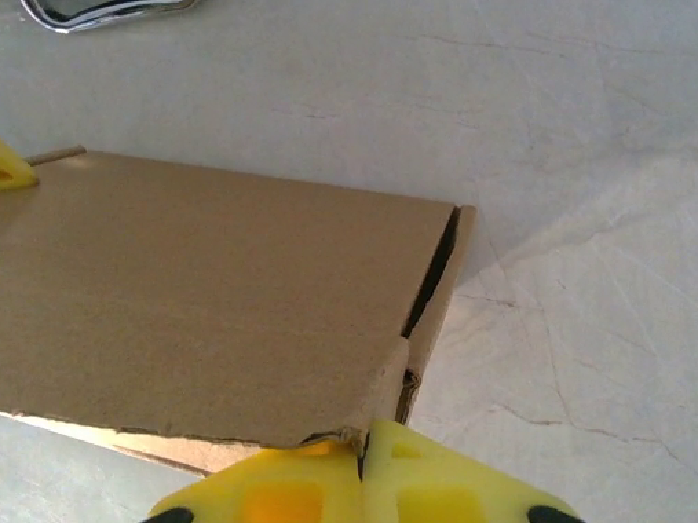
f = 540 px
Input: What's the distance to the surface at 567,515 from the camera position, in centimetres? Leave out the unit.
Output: 6.4
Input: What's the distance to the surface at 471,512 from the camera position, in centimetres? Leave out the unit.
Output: 7.0
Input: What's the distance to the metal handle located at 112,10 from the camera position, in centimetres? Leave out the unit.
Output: 27.5
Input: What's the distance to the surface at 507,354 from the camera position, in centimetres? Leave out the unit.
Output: 24.2
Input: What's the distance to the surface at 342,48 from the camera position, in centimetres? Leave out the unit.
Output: 25.5
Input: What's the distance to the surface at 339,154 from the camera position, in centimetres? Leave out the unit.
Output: 25.8
